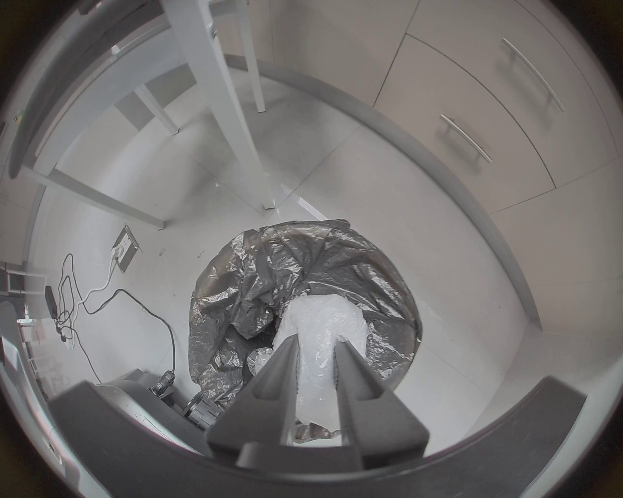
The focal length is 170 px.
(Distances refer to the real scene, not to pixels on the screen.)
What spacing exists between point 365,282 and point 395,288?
0.03 metres

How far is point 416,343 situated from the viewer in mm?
149

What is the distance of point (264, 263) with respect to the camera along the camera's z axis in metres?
0.15

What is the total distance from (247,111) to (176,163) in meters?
0.30

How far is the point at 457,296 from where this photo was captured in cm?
41.7

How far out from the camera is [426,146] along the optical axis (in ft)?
1.16

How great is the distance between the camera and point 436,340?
393mm

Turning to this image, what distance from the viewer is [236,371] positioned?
0.14 meters

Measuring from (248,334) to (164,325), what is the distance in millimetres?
403

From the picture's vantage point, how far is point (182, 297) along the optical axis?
36.1cm

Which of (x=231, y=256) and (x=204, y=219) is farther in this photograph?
(x=204, y=219)

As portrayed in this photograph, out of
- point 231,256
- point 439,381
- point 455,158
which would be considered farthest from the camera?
point 439,381

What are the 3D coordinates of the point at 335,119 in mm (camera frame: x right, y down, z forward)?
(82, -440, 480)

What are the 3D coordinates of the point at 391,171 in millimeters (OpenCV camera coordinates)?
(246, -241, 462)

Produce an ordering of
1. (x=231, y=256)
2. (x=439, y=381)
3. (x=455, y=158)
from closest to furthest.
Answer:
1. (x=231, y=256)
2. (x=455, y=158)
3. (x=439, y=381)

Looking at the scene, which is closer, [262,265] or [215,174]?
[262,265]

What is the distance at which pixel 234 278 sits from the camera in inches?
5.82

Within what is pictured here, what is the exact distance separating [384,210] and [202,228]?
0.49 meters

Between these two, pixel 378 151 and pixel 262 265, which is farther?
pixel 378 151

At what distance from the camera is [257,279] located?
14.6cm

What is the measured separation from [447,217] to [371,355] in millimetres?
541

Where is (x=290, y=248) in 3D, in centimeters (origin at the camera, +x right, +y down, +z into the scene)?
(-2.0, -0.1, 15.8)

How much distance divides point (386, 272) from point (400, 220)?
348 mm
